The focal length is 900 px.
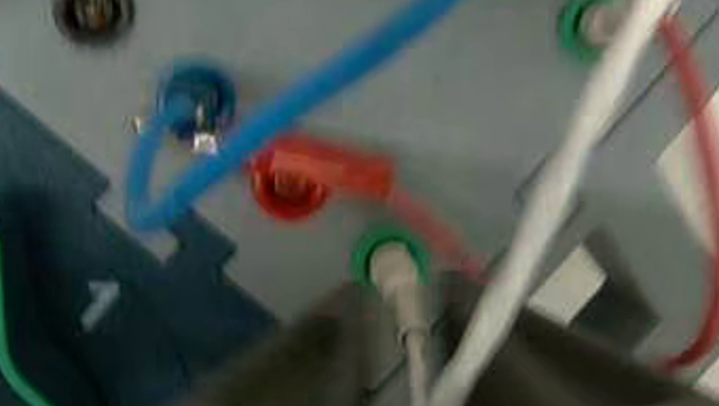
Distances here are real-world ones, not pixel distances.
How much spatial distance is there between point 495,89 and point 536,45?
1.1 cm

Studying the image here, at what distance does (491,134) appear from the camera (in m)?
0.164

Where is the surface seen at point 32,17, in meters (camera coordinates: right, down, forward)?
(-0.056, -0.032, 0.153)

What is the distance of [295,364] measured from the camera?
10.1 cm

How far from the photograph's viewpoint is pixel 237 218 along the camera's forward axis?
16.3cm

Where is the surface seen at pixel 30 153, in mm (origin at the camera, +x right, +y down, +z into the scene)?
(-58, -9, 158)

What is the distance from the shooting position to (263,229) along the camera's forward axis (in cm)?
16.4

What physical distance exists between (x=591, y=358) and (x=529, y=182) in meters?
0.067

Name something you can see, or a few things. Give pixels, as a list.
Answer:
- white wire [574,157]
- red wire [709,172]

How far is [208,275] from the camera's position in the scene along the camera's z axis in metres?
0.164

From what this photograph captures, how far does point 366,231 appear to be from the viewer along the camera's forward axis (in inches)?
6.50

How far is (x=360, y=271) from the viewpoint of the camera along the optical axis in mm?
166

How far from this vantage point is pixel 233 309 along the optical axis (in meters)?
0.166

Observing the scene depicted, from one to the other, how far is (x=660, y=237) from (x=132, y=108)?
100mm

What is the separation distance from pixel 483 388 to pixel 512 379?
13 millimetres
